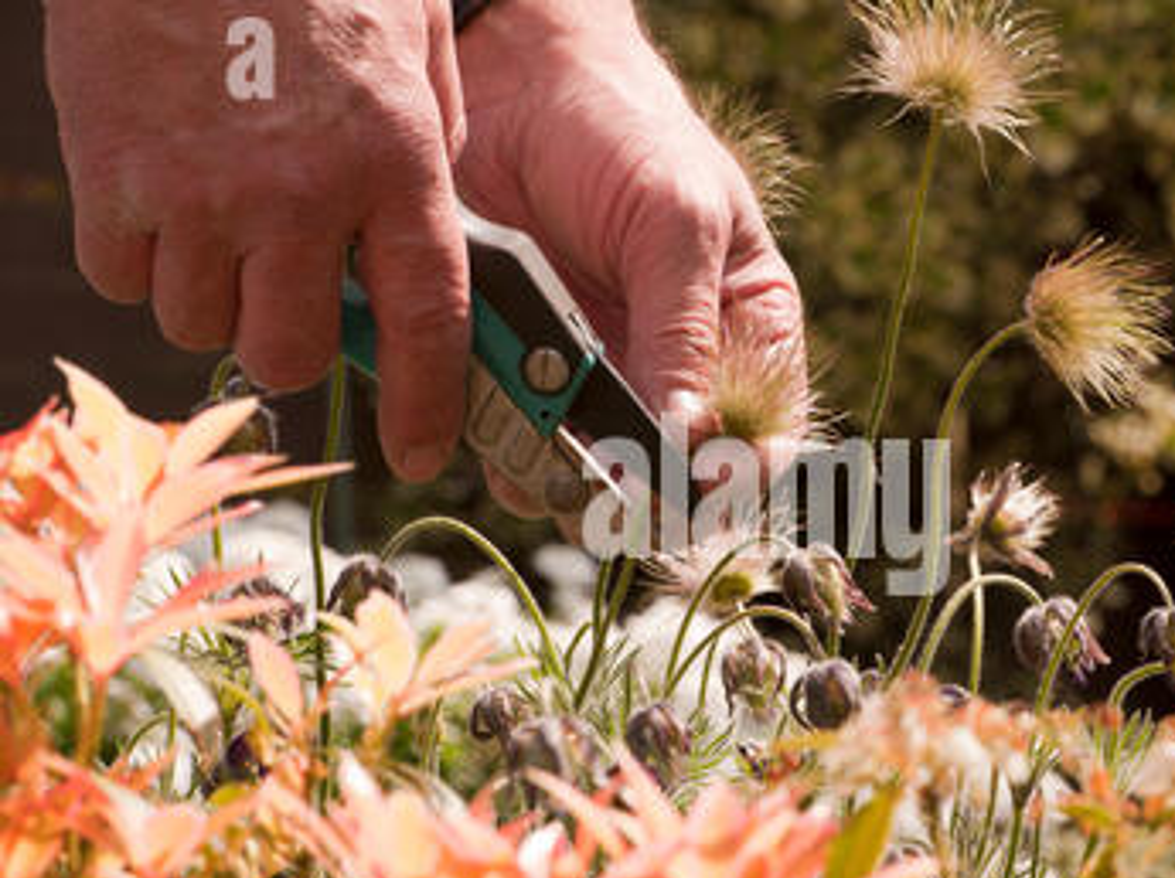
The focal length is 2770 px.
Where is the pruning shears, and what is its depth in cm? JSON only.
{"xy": [536, 379], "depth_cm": 75.1}
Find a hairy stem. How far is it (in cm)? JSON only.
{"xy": [894, 338], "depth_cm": 65.0}
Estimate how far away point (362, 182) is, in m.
0.687
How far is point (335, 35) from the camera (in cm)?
67.8
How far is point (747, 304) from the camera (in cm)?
89.8
